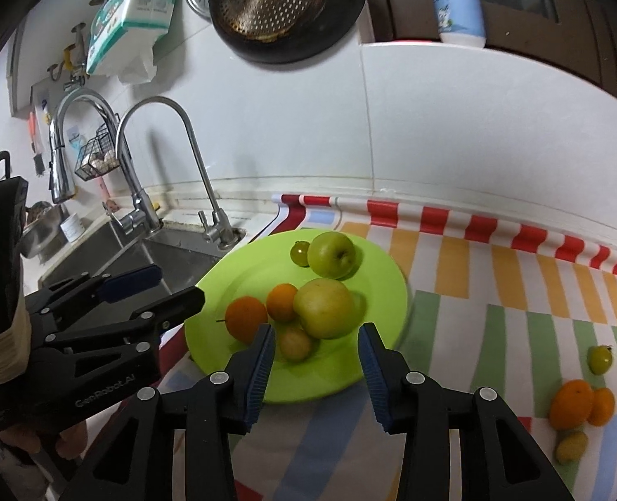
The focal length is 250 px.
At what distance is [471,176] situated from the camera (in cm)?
26.3

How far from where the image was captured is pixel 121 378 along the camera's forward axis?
74mm

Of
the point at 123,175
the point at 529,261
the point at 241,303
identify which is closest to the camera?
the point at 241,303

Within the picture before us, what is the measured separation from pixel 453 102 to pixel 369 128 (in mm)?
114

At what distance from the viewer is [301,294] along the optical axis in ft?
0.665

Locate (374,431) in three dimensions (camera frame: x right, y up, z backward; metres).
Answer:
(0.045, -0.125, -0.140)

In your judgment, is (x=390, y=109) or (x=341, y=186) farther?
(x=341, y=186)

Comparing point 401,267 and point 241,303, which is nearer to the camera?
point 241,303

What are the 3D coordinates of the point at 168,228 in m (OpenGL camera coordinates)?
(-0.321, 0.053, -0.520)

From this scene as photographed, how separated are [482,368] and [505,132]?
258 millimetres

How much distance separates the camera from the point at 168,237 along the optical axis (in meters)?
0.484

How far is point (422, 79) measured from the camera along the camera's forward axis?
22.2 centimetres

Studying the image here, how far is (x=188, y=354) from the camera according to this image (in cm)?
21.8

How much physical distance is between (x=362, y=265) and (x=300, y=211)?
6.69 inches

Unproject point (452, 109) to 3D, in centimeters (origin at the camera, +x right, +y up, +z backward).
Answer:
(16.5, 16.7, -22.7)

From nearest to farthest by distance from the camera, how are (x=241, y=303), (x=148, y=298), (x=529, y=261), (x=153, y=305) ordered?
(x=153, y=305), (x=241, y=303), (x=529, y=261), (x=148, y=298)

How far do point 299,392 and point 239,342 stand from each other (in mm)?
80

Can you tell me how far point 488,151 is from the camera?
9.17 inches

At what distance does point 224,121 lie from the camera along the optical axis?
38.1 centimetres

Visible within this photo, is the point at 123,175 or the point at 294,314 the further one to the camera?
the point at 123,175

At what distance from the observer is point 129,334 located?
9.7 centimetres

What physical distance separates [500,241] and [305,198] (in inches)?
11.19

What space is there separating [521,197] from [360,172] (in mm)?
228
